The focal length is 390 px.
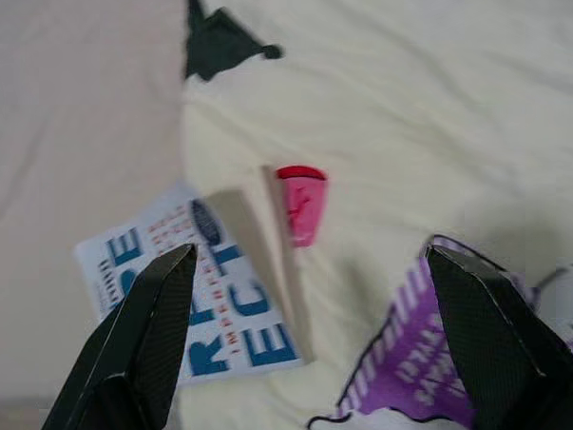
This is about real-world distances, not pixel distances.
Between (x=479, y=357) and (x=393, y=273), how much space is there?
0.13 metres

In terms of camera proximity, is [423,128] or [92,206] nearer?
[423,128]

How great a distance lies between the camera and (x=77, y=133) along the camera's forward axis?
0.49m

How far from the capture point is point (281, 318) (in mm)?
223

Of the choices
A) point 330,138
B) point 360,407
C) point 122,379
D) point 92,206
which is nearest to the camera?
point 122,379

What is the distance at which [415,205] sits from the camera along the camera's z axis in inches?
8.71

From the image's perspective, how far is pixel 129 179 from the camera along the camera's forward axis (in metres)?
0.41

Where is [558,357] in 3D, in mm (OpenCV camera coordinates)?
(47, 25, 68)

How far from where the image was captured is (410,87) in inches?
10.50

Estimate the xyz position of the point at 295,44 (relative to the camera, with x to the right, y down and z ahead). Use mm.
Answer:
(8, -148, 330)

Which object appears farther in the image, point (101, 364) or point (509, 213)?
point (509, 213)

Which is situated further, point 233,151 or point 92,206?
point 92,206

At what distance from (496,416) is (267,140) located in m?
0.25

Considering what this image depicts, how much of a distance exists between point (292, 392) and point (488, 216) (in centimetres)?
14.0

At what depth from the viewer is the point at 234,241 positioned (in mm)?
260

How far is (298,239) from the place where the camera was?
0.817ft

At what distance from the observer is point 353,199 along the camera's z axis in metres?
0.24

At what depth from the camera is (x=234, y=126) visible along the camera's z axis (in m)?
0.32

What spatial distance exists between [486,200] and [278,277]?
12.4cm

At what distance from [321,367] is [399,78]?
0.20 metres

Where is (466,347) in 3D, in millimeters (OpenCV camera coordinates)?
(41, 30, 89)

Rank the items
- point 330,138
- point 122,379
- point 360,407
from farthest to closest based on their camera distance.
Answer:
point 330,138 → point 360,407 → point 122,379

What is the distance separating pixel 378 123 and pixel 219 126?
5.30 inches
